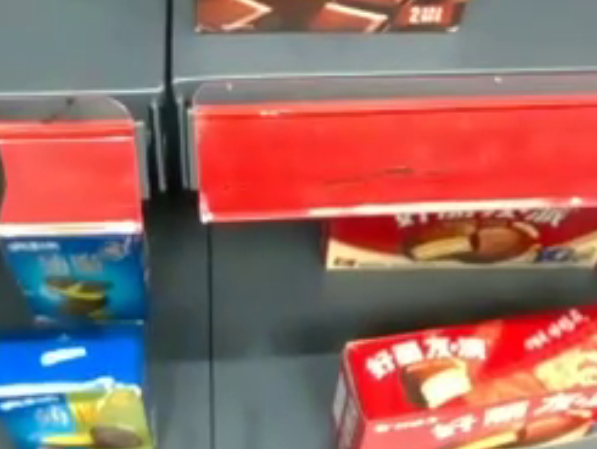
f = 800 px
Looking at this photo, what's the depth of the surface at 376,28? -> Roughly 26.8 centimeters.
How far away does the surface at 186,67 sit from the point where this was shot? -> Roughly 25.7 centimeters from the viewpoint.
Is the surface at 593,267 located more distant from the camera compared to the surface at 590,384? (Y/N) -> Y
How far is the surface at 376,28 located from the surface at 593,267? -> Looks like 50.2 centimeters.
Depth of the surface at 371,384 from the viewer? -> 52.8 centimeters, roughly.
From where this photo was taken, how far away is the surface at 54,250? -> Approximately 55.8 centimeters.
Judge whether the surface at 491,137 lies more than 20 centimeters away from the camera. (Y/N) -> Y
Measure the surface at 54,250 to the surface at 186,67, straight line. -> About 33.7 centimeters, straight-line.
